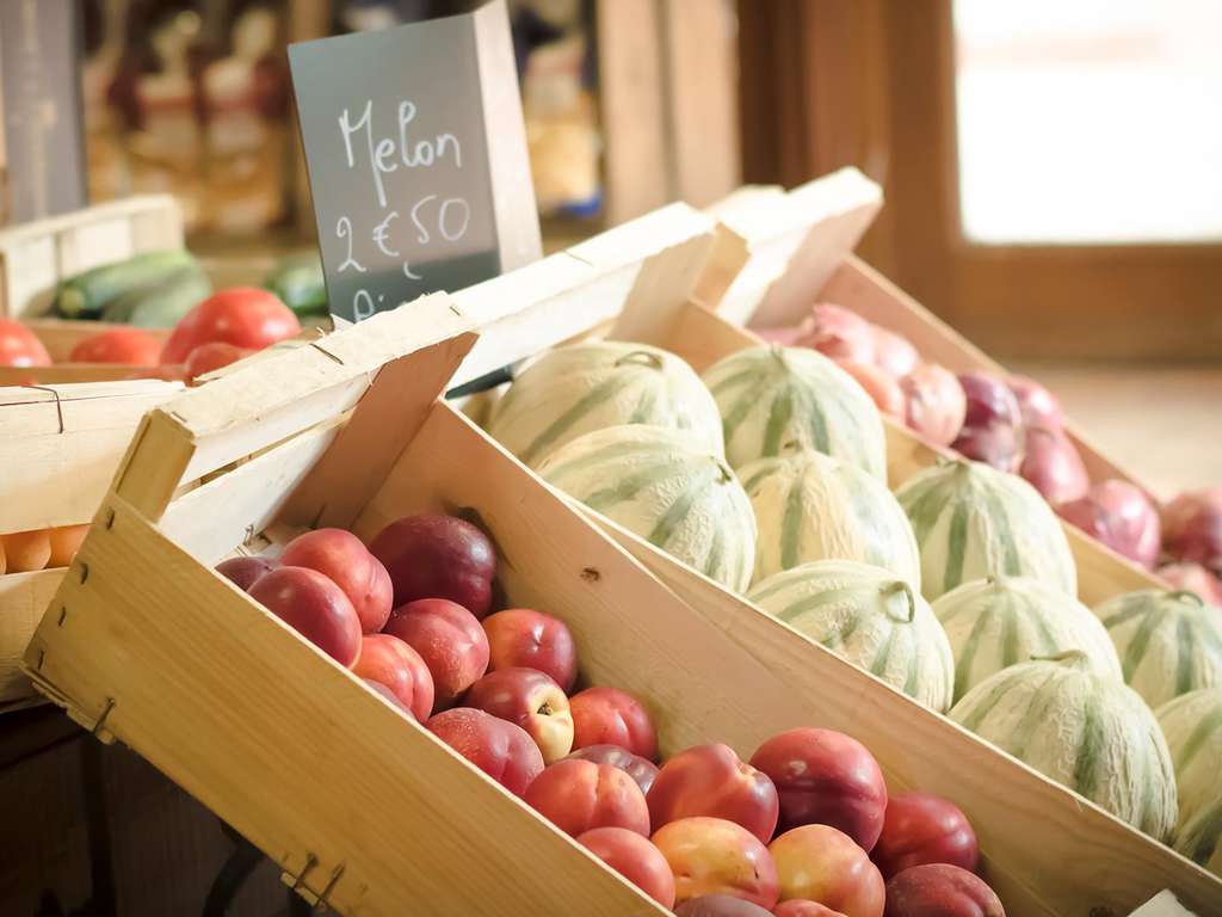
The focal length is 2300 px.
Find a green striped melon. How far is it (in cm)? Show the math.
Location: (603, 398)
Edges: (493, 410), (708, 391)
Apparent size = sqrt((708 - 493)^2 + (410 - 391)^2) = 216 px
Physical size ≈ 12.5 cm
Depth = focal length * physical size / apparent size = 2300 * 12.5 / 216 = 133.1 cm
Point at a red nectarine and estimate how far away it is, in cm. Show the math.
Location: (825, 781)
Edges: (764, 743), (881, 819)
Apparent size = sqrt((881 - 764)^2 + (819 - 743)^2) = 140 px
Physical size ≈ 6.8 cm
Depth = focal length * physical size / apparent size = 2300 * 6.8 / 140 = 111.7 cm
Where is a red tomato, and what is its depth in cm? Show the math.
Location: (233, 322)
Edges: (170, 337), (291, 309)
Apparent size = sqrt((291 - 170)^2 + (337 - 309)^2) = 124 px
Physical size ≈ 8.2 cm
Depth = focal length * physical size / apparent size = 2300 * 8.2 / 124 = 152.1 cm
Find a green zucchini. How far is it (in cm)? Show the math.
Location: (115, 282)
Edges: (55, 306), (190, 252)
Apparent size = sqrt((190 - 55)^2 + (306 - 252)^2) = 145 px
Physical size ≈ 11.5 cm
Depth = focal length * physical size / apparent size = 2300 * 11.5 / 145 = 182.4 cm
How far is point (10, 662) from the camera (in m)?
1.149
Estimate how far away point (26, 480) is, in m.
1.156
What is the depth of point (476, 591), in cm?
119.5
